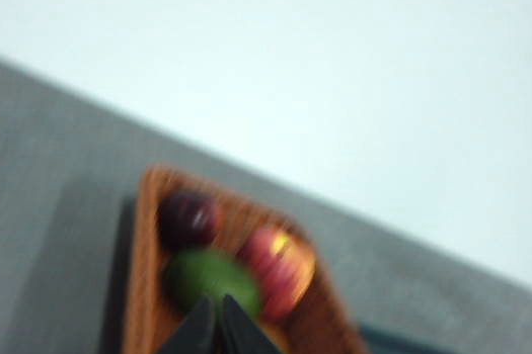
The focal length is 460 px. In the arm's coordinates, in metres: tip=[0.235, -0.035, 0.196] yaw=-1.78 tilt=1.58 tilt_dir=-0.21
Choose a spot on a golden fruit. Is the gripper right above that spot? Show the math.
Golden fruit: at (211, 279)
Where the gripper would land: below the picture
Offset right in the picture ≈ 0.041 m
Offset up in the picture ≈ 0.205 m
Picture right, in the arm's axes = (cos(yaw), sin(yaw)) = (cos(-1.78), sin(-1.78)) = (-0.208, -0.978)
Picture up, in the arm's axes = (-sin(yaw), cos(yaw)) = (0.978, -0.208)
Move = offset right × picture right + offset up × picture up = 0.041 × (-0.208, -0.978) + 0.205 × (0.978, -0.208) = (0.192, -0.083) m
Target = tip + move = (0.235, -0.035) + (0.192, -0.083) = (0.427, -0.118) m
Length of the move = √(0.192² + (-0.083)²) = 0.209 m
Lined up (within 0.02 m)? 0.209 ≥ 0.02, so no
